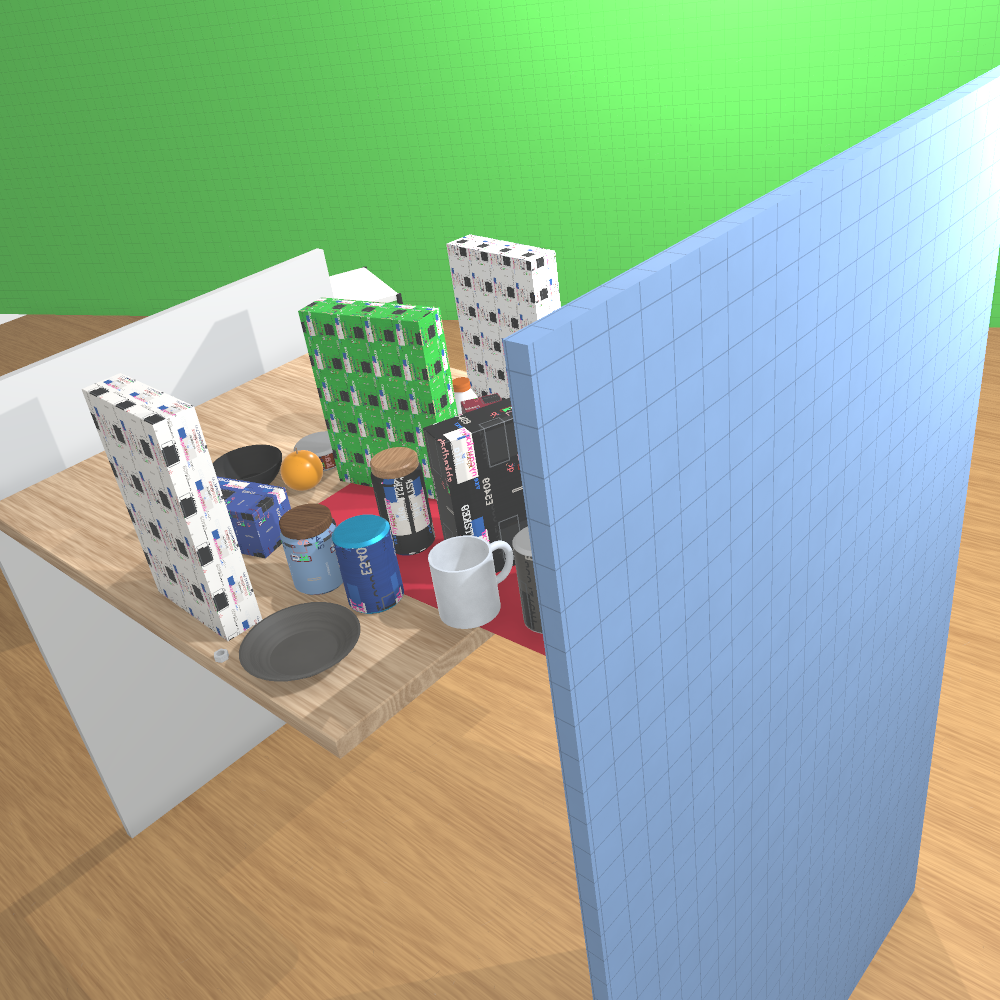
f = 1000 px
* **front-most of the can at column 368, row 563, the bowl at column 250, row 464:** the can
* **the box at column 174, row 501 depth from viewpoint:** 1.18 metres
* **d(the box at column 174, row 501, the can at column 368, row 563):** 0.24 metres
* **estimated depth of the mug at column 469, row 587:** 1.20 metres
